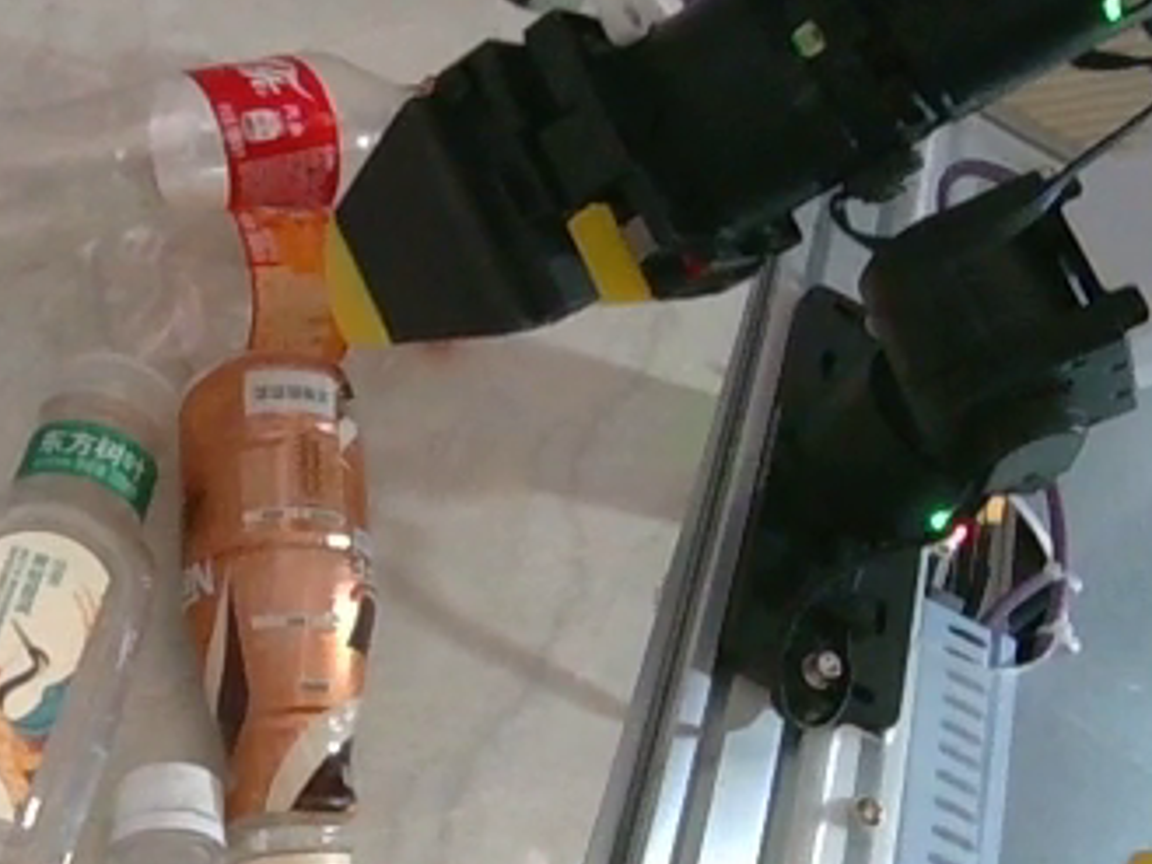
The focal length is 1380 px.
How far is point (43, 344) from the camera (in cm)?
46.7
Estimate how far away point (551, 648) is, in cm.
47.0
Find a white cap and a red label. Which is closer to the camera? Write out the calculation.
White cap: pixel (166, 792), depth: about 37.1 cm
Red label: pixel (274, 110), depth: about 47.4 cm
Compare the depths: 37.1 < 47.4
Closer to the camera: white cap
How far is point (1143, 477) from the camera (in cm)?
62.0
